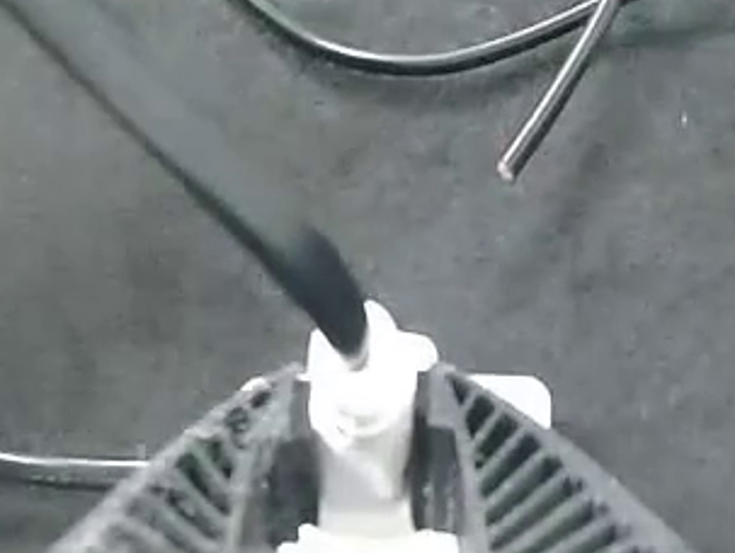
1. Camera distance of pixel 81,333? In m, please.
Looks like 0.201 m.
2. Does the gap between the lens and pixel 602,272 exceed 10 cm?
Yep
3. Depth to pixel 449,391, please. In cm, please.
Estimated at 12.4 cm.
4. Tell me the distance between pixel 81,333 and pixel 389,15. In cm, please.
Best guess: 9.1 cm.
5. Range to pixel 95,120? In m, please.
Roughly 0.226 m from the viewpoint.
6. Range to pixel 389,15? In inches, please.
It's roughly 9.1 in from the lens.
